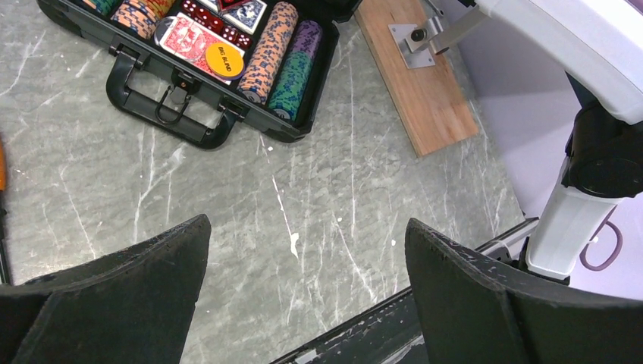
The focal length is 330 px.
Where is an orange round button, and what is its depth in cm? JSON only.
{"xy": [225, 59], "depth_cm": 41.2}
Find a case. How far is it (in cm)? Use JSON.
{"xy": [189, 125], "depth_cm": 37.8}
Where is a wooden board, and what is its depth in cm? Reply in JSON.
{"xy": [413, 83], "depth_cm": 64.9}
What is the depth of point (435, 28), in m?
0.621
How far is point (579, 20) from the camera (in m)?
0.257
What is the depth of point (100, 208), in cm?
32.9
